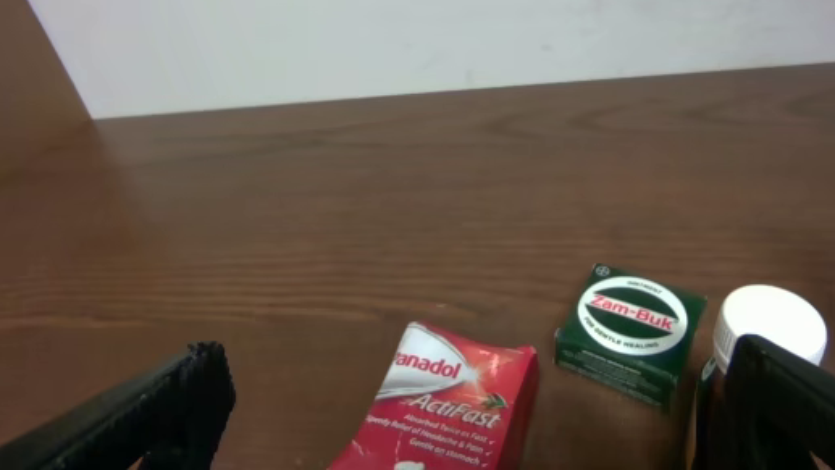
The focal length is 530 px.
<question>With respect to the white cap located at [764, 310], where is the green Zam-Buk box located at [625, 335] in depth from the camera: closer or farther?
Options: farther | closer</question>
<answer>farther</answer>
<question>Across the image, toward the green Zam-Buk box located at [625, 335], which way does the white cap located at [764, 310] need to go? Left or right?
Options: left | right</question>
<answer>left</answer>
<question>Please say whether the red Panadol packet located at [449, 412] appears left or right of the green Zam-Buk box located at [625, 335] in the photo.
Options: right | left</question>
<answer>left</answer>
<question>If the white cap located at [764, 310] were slid to the red Panadol packet located at [449, 412], which way would it move in the image, down or up?
Options: up | down</question>
<answer>down</answer>
<question>With respect to the picture, does the green Zam-Buk box located at [625, 335] head down or up to reach the red Panadol packet located at [449, 412]?
Options: up | down</question>
<answer>down</answer>
<question>Considering only width, is the green Zam-Buk box located at [625, 335] narrow enough to pass between fingers opened to 4.7 inches?
Options: Yes | No</question>
<answer>Yes</answer>
